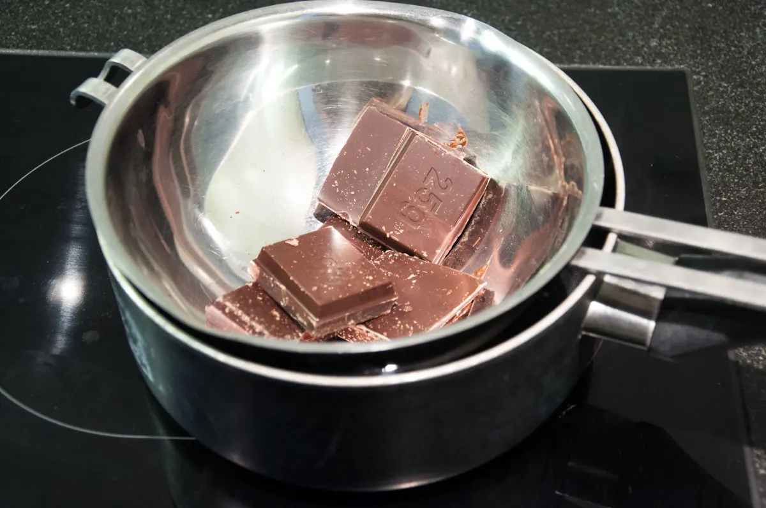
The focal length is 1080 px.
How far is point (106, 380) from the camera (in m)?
0.359
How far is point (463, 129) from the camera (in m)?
0.420
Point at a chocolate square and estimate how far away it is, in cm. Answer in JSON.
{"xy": [324, 281], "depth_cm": 34.3}
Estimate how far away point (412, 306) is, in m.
0.358
